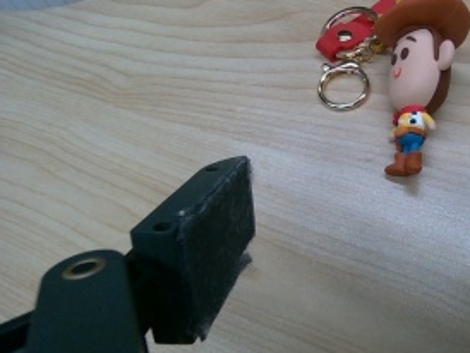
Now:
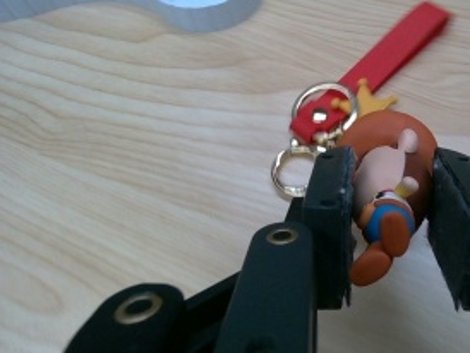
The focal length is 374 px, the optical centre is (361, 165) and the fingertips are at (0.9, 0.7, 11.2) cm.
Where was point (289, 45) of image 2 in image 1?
out of view
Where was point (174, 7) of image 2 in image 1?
out of view
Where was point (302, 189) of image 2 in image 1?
[348, 105]
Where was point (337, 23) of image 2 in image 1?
out of view
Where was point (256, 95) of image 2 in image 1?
[301, 43]
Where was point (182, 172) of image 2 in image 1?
[240, 112]
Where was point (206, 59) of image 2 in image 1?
[253, 16]
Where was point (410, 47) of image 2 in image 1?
out of view
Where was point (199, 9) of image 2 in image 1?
out of view
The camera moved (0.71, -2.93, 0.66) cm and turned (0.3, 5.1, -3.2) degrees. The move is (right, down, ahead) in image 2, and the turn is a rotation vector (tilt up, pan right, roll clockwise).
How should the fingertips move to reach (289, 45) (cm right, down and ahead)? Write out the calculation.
Same point in image 1: out of view, so can't triangulate
Depth by eye ≈ 19.6 cm
Right of the camera = (x − centre x) × depth / focal length = (289 − 361) × 19.6 / 374 = -3.8 cm
Down from the camera = (y − centre y) × depth / focal length = (45 − 165) × 19.6 / 374 = -6.3 cm
Offset = (right, down, depth) − fingertips = (-3.8, -6.3, 19.6) − (0.9, 0.7, 11.2) = (-4.7, -7.0, 8.4) cm
Would closing now pinch that exact spot? no
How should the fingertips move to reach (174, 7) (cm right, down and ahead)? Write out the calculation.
Same point in image 1: out of view, so can't triangulate
Depth by eye ≈ 18.9 cm
Right of the camera = (x − centre x) × depth / focal length = (174 − 361) × 18.9 / 374 = -9.4 cm
Down from the camera = (y − centre y) × depth / focal length = (7 − 165) × 18.9 / 374 = -8.0 cm
Offset = (right, down, depth) − fingertips = (-9.4, -8.0, 18.9) − (0.9, 0.7, 11.2) = (-10.3, -8.7, 7.7) cm
Would closing now pinch that exact spot? no
